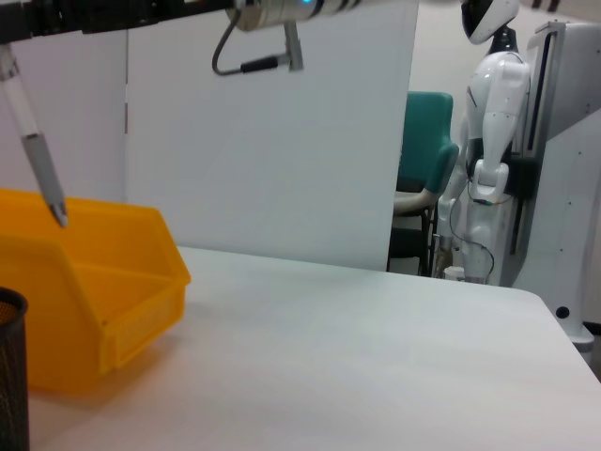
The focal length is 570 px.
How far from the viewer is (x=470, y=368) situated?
0.523 meters

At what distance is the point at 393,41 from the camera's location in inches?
29.66

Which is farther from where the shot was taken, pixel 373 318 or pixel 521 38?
pixel 521 38

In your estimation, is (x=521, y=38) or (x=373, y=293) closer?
(x=373, y=293)

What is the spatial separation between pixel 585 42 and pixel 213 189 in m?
1.524

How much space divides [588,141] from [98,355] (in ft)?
6.148

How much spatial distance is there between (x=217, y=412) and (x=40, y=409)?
12.3cm

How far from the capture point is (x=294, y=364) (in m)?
0.505

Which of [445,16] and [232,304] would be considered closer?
[232,304]

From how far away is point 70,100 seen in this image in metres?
0.700

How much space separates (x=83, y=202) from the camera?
52.5cm

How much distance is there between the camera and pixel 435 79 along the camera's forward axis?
245.8 cm

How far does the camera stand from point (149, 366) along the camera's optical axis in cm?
47.9

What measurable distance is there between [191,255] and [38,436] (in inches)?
17.96

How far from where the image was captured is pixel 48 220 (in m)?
0.532

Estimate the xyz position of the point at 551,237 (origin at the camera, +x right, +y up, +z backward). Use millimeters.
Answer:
(877, -32, -1966)

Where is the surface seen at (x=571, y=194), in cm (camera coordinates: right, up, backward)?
(92.1, 10.9, -192.1)
